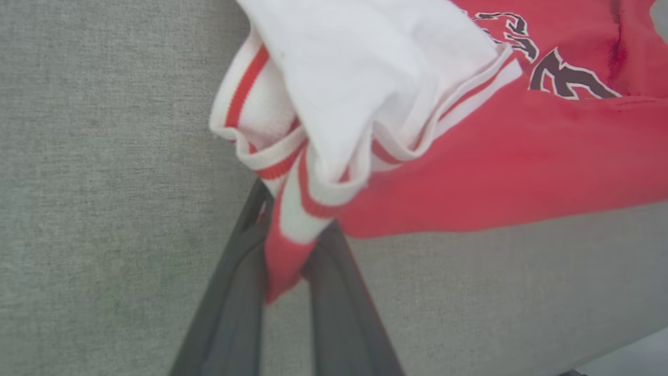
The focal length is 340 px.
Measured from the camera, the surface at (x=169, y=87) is 15.7cm away.
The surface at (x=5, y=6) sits 13.5cm from the camera.
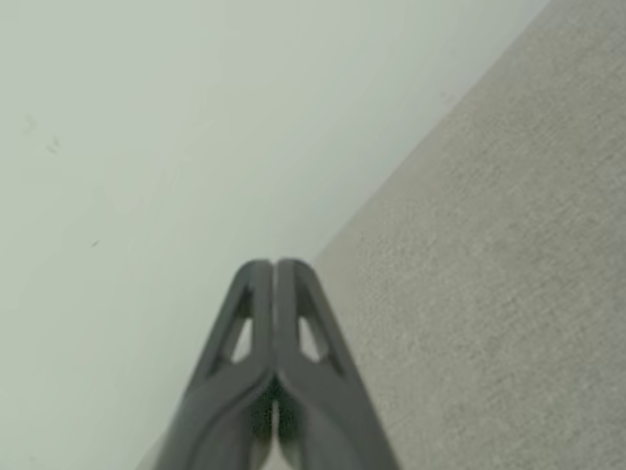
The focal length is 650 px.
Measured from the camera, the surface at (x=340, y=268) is 46.4cm away.
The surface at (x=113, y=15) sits 58.3cm from the camera.
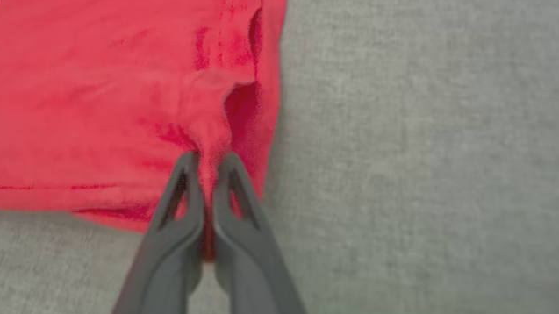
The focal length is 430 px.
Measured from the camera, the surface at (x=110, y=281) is 12.3cm away.
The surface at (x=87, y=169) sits 13.9cm from the camera.
